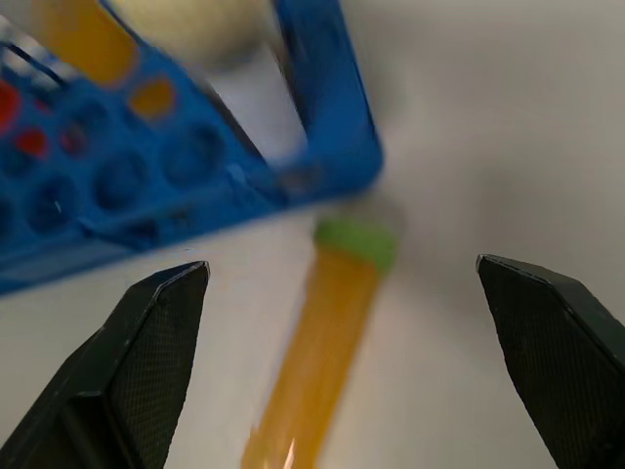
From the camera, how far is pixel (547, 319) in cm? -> Approx. 7.2 cm
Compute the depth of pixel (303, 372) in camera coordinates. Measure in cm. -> Approx. 17.1 cm
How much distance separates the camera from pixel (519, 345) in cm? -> Approx. 8.1 cm
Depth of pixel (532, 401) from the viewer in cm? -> Approx. 7.6 cm
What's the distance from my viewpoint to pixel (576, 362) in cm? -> Approx. 6.4 cm
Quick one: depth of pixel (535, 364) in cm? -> Approx. 7.5 cm
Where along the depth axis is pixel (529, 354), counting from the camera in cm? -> Approx. 7.7 cm
